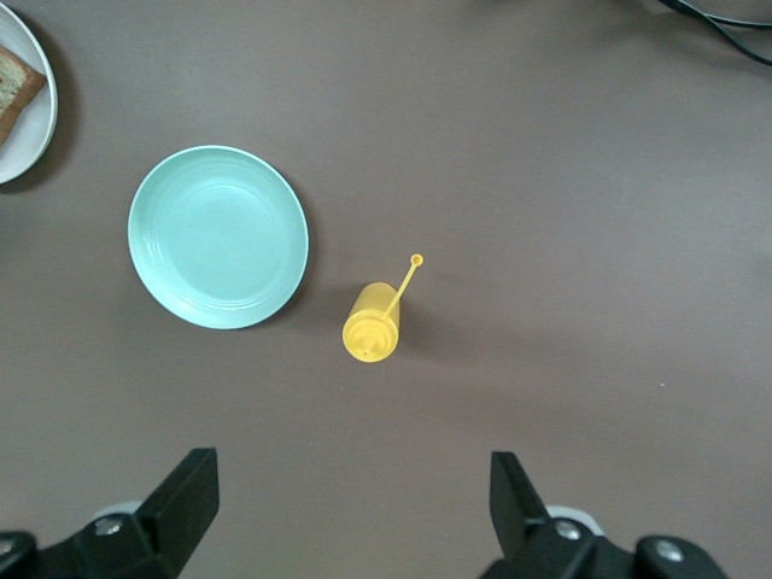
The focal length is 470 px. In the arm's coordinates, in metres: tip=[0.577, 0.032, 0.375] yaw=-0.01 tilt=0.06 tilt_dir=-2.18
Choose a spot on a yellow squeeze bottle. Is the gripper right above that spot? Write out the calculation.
Yellow squeeze bottle: at (370, 331)
Going straight down, the gripper lands at: (382, 315)
Gap right in the picture ~ -0.009 m
Gap up in the picture ~ -0.010 m
Picture right, in the arm's axes = (cos(yaw), sin(yaw)) = (cos(-0.01), sin(-0.01)) = (1.000, -0.010)
Picture up, in the arm's axes = (-sin(yaw), cos(yaw)) = (0.010, 1.000)
Move = gap right * picture right + gap up * picture up = -0.009 * (1.000, -0.010) + (-0.010) * (0.010, 1.000) = (-0.009, -0.010) m
New position = tip + move = (0.577, 0.032) + (-0.009, -0.010) = (0.568, 0.022) m
Distance to move = sqrt((-0.009)**2 + (-0.010)**2) = 0.013 m
Lined up (within 0.02 m)? 0.013 < 0.02, so yes
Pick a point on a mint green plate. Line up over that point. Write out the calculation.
Mint green plate: at (218, 229)
Going straight down, the gripper lands at: (382, 315)
Gap right in the picture ~ -0.187 m
Gap up in the picture ~ 0.072 m
Picture right, in the arm's axes = (cos(yaw), sin(yaw)) = (cos(-0.01), sin(-0.01)) = (1.000, -0.010)
Picture up, in the arm's axes = (-sin(yaw), cos(yaw)) = (0.010, 1.000)
Move = gap right * picture right + gap up * picture up = -0.187 * (1.000, -0.010) + 0.072 * (0.010, 1.000) = (-0.186, 0.074) m
New position = tip + move = (0.577, 0.032) + (-0.186, 0.074) = (0.391, 0.106) m
Distance to move = sqrt((-0.186)**2 + 0.074**2) = 0.200 m
Already lined up (within 0.02 m)? 0.200 >= 0.02, so no
